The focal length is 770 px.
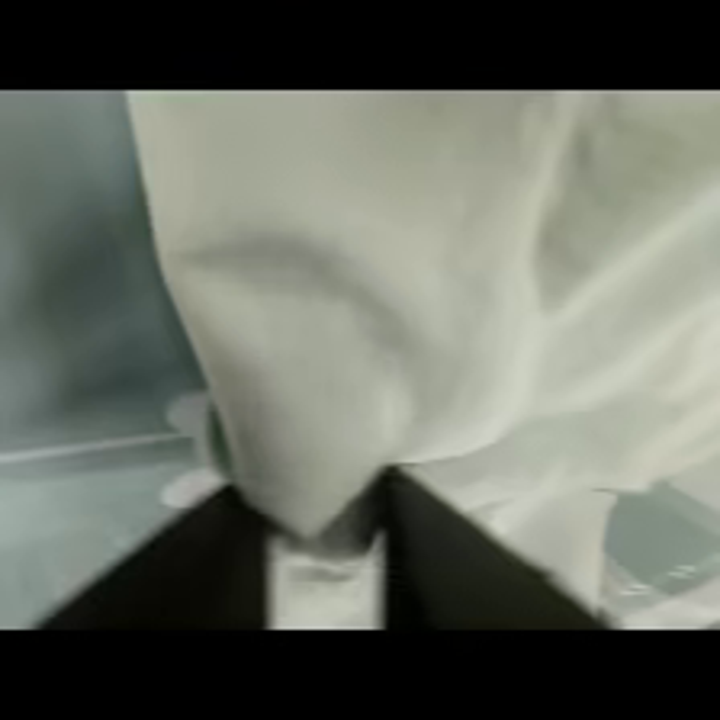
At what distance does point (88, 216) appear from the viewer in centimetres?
12.7

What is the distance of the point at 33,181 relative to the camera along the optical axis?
12.0 cm

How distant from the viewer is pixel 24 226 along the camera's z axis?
0.124 metres

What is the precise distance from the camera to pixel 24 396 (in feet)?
0.457
